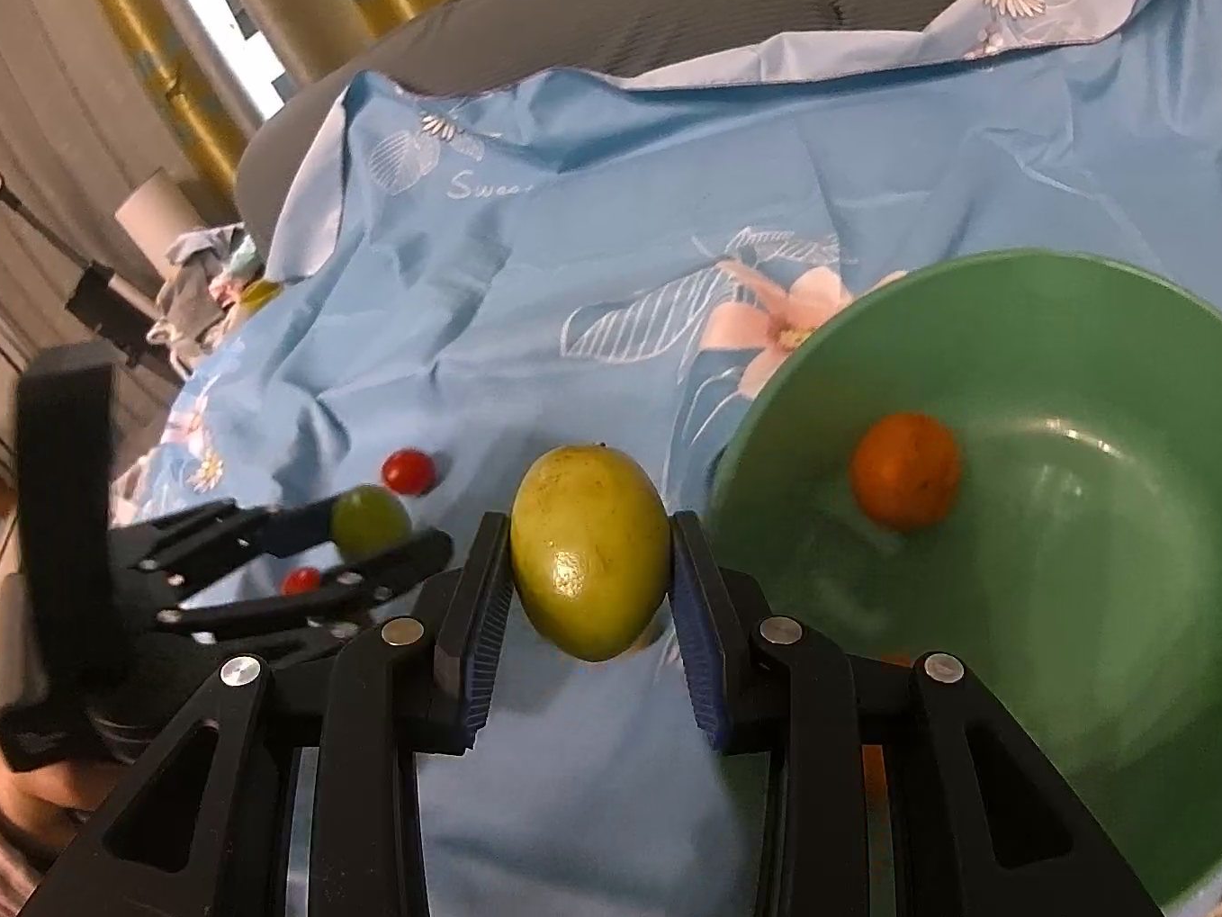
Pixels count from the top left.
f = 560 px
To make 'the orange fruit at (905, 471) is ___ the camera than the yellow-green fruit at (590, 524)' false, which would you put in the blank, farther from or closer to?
closer to
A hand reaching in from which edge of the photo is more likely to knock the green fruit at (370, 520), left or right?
left
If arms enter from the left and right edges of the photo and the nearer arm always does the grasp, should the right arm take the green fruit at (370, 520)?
no
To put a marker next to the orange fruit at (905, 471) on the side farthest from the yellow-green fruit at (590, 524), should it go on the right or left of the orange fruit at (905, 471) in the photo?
right
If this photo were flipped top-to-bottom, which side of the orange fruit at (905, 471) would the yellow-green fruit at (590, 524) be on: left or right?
left
